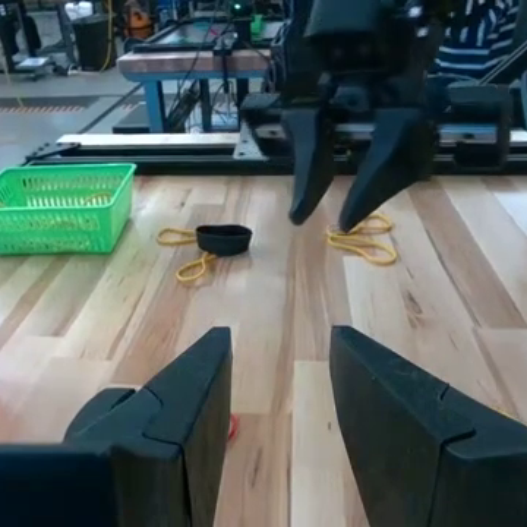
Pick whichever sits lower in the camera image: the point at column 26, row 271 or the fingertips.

The fingertips are lower in the camera image.

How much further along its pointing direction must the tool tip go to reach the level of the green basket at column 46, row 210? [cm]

33.3 cm or so.

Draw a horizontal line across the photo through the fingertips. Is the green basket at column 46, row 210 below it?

No.

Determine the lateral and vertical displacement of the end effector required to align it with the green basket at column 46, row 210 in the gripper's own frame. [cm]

To line the gripper up with the green basket at column 46, row 210 in its own frame, it should move 19.4 cm to the left and 4.4 cm down.

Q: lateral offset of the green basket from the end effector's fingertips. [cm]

Roughly 19.4 cm to the left for the green basket.

